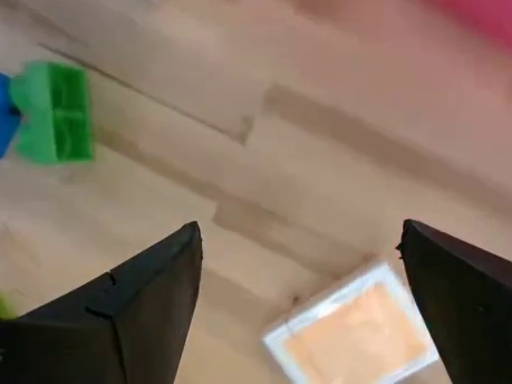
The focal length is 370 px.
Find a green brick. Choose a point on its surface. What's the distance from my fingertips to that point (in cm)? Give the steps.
Where the fingertips would meet: pixel (312, 242), depth: about 10.9 cm
Green brick: pixel (50, 87), depth: about 21.9 cm
Ahead = object depth - fingertip depth = 21.9 - 10.9 = 11.0 cm
Right of the fingertips: about -14.8 cm
Down from the fingertips: about -7.5 cm
Total distance = sqrt(ahead^2 + right^2 + down^2) = sqrt(11.0^2 + (-14.8)^2 + (-7.5)^2) = 19.9 cm
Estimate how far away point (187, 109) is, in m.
0.239
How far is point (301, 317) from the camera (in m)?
0.223
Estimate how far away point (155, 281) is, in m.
0.072
